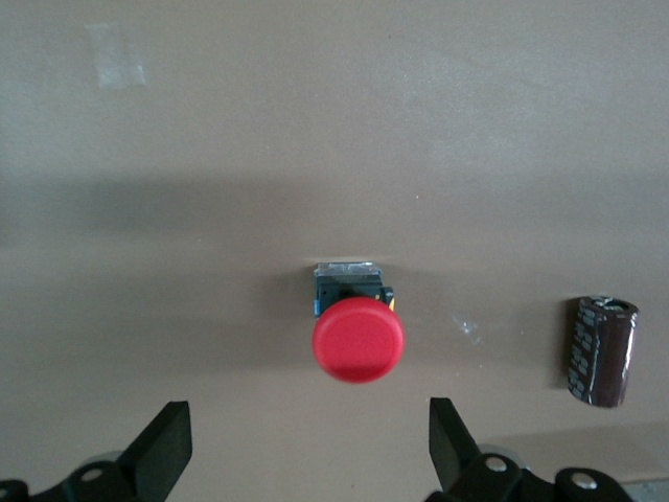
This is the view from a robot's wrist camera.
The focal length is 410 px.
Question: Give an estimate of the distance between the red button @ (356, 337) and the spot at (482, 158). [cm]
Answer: 12.8

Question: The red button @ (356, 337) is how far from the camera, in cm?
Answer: 16.8

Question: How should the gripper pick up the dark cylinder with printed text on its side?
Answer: Close the fingers gently around its curved sides so it doesn't roll or slip away.

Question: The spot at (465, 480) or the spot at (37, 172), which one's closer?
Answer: spot at (465, 480)

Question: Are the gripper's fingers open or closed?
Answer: Open, with nothing between them

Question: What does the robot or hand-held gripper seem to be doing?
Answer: Getting ready to pick up a small part

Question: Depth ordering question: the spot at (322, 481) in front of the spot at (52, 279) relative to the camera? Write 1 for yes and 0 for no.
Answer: 0

